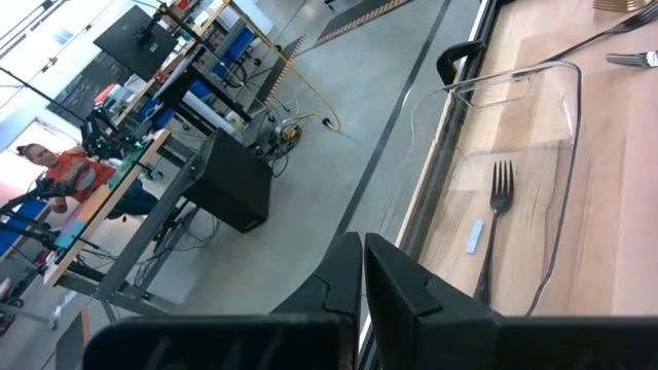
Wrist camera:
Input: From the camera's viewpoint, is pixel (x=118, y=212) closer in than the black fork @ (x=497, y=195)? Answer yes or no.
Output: no
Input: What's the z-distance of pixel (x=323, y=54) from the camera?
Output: 12.1 feet
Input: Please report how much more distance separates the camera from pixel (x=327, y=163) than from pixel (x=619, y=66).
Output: 6.5 feet
